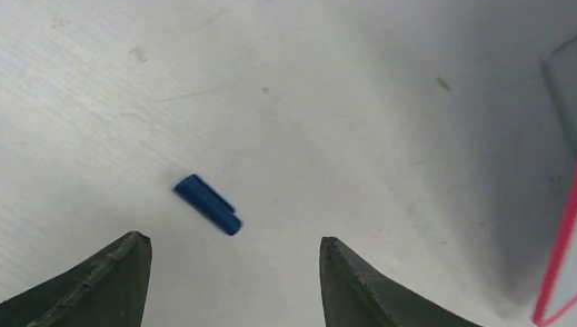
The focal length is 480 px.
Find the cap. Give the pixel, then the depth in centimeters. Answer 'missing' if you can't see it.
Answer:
<207, 205>, 25.9 centimeters
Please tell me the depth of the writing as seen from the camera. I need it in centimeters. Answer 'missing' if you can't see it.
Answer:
missing
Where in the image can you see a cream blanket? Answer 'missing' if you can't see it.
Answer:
missing
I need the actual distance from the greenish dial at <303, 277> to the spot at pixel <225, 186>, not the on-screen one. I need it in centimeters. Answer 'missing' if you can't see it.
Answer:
missing
